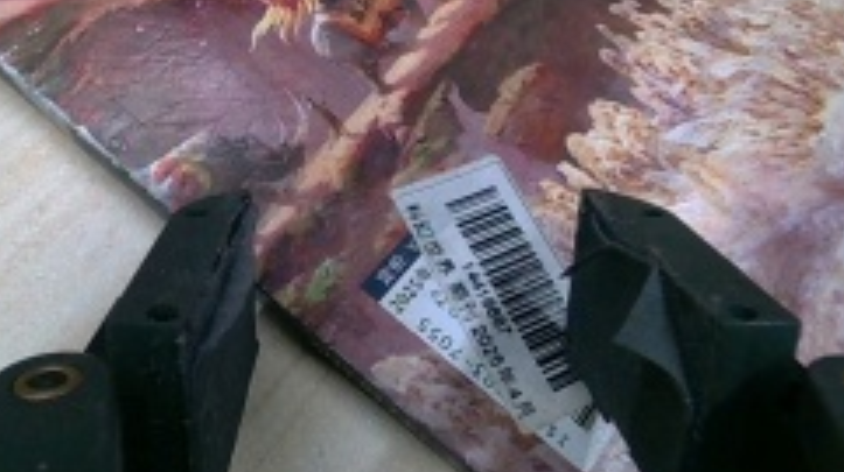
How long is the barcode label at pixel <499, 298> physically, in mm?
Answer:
40 mm
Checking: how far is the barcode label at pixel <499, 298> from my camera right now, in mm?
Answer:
114 mm
